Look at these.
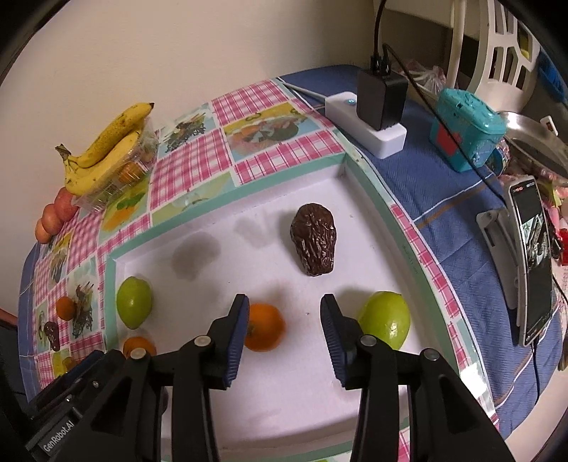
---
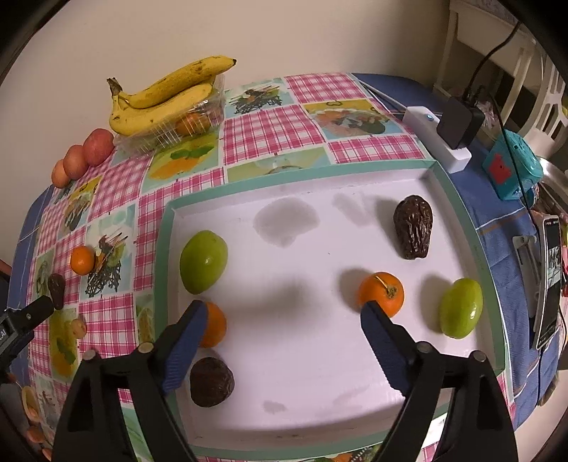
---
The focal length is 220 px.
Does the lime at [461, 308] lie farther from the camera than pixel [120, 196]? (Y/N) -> N.
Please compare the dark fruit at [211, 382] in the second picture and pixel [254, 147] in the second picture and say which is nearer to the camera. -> dark fruit at [211, 382] in the second picture
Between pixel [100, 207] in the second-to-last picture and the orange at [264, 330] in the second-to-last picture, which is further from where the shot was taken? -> pixel [100, 207] in the second-to-last picture
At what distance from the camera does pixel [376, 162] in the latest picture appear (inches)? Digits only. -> 7.4
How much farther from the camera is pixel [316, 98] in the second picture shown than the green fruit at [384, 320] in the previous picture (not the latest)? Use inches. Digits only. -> 7.1
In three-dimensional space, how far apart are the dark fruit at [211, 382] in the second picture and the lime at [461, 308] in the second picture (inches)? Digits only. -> 7.6
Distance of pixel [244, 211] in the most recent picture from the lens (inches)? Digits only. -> 8.2
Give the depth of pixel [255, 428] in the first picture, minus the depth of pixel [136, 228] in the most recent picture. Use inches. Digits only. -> -3.6
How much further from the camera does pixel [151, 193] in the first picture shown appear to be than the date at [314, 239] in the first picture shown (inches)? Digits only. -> 3.9
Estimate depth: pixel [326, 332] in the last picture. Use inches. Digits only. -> 6.2
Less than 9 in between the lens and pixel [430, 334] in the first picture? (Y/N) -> Y.
